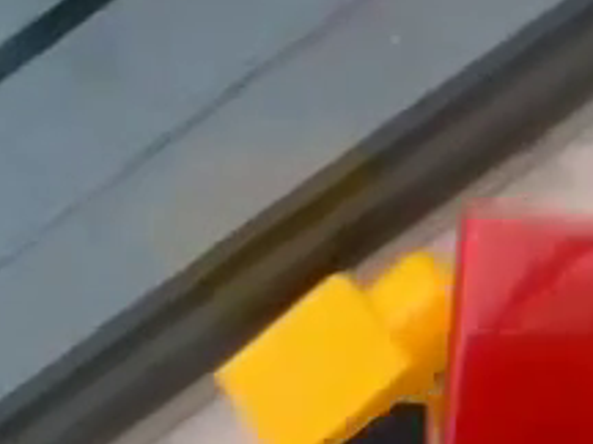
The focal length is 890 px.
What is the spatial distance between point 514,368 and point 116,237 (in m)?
0.218

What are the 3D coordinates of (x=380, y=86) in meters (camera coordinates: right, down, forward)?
(0.025, -0.039, 0.263)

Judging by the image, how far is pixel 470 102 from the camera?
22.9 cm

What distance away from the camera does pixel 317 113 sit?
27.0cm

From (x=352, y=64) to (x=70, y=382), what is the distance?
12.0 centimetres

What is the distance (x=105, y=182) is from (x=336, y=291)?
0.413 feet

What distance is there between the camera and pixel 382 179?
0.764 ft

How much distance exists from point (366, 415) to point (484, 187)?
77mm

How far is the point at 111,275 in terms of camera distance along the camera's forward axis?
27.6 centimetres

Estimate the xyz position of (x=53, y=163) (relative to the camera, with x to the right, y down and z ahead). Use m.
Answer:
(-0.080, -0.019, 0.329)

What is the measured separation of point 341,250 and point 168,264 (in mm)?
58

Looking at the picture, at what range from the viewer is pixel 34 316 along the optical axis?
283mm

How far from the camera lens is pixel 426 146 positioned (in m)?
0.230

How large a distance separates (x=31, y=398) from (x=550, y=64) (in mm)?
161

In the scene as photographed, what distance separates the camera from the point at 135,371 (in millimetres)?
244

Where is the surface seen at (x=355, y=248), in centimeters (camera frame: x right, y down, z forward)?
(1.6, 0.7, 24.0)

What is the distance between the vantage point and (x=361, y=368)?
0.196 meters

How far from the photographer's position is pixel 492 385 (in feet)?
0.263
